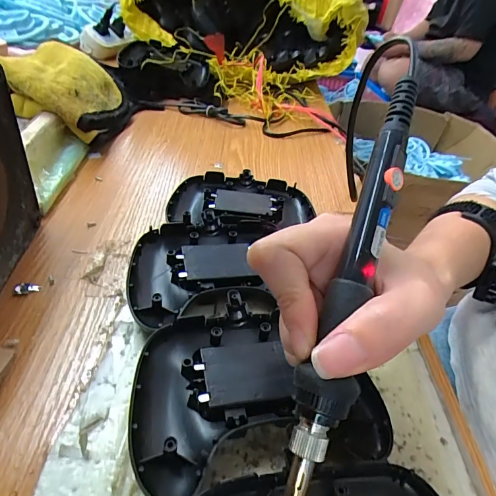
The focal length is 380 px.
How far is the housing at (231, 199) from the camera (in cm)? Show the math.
Endpoints: (166, 206), (315, 211)
True size ≈ 13.3 cm
Size in pixels = √((315 − 166)² + (211 − 206)²) = 149 px
Distance = focal length × true size ÷ size in pixels = 380 × 13.3 ÷ 149 = 33.9 cm
